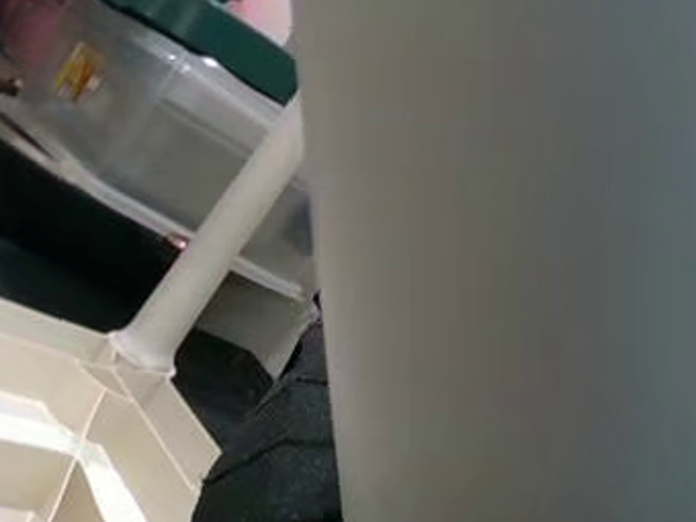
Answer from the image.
(1) Point 224,224 is how far from point 211,25?
A. 261 millimetres
B. 165 millimetres
Solution: A. 261 millimetres
(2) Compute the depth difference, point 115,357 minus point 74,512.
A. 181 millimetres
B. 103 millimetres
Solution: A. 181 millimetres
(3) When you look at this photo, can you tell me which of the two, point 611,506 or point 211,25, is positioned farther away from the camera that took it?
A. point 611,506
B. point 211,25
Solution: B. point 211,25
(4) Report the depth value at point 428,414.
A. 82 millimetres
B. 52 millimetres
Solution: B. 52 millimetres
(5) What distance separates point 224,224 from the camera?
A. 1146 millimetres
B. 2105 millimetres
C. 624 millimetres
Solution: C. 624 millimetres
(6) From the camera, how far is point 87,19?
A. 841 millimetres
B. 93 millimetres
C. 403 millimetres
D. 193 millimetres
Solution: A. 841 millimetres
(7) How far apart, point to point, are point 611,506 and point 115,357?
A. 122 millimetres
B. 590 millimetres
C. 56 millimetres
D. 269 millimetres
Solution: B. 590 millimetres
